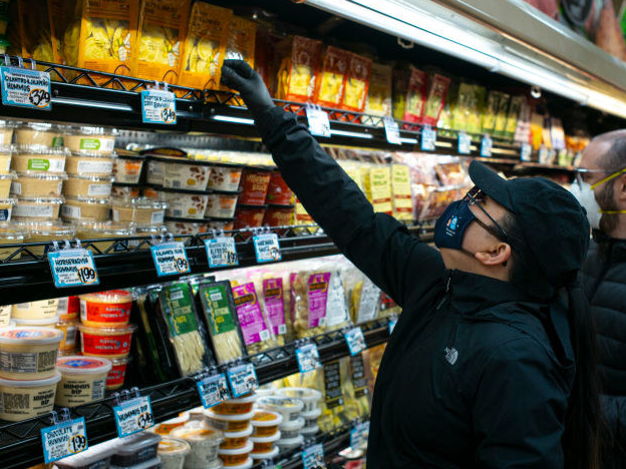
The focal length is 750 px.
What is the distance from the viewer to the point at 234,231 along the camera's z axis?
2202mm

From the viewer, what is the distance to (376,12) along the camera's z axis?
7.36 ft

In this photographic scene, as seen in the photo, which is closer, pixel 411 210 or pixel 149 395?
pixel 149 395

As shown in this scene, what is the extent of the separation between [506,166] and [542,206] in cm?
298

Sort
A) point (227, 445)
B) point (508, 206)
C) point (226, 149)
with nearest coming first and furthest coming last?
point (508, 206)
point (227, 445)
point (226, 149)

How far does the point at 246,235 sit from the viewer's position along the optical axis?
225 centimetres

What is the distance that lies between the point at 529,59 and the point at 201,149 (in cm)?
141

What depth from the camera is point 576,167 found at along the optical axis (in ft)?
9.12

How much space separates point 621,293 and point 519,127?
178 centimetres

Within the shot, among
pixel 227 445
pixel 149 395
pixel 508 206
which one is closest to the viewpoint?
pixel 508 206

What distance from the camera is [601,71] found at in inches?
141

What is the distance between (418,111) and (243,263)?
1.26 metres

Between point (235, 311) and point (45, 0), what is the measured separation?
1.05 m

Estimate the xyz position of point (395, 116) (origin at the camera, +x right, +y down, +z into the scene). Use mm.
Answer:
(337, -478, 3004)

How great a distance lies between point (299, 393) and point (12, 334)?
1.29 m

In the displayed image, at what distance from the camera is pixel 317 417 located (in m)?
2.88

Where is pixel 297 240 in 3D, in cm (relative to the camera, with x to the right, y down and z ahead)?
(-5, 2, 236)

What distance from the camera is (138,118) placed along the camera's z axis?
1763 mm

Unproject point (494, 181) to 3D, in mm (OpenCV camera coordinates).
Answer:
(395, -115, 1602)

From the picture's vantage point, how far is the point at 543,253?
154 cm

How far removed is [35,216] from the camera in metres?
1.80

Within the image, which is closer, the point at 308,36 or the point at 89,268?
the point at 89,268

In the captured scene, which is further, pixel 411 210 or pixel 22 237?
pixel 411 210
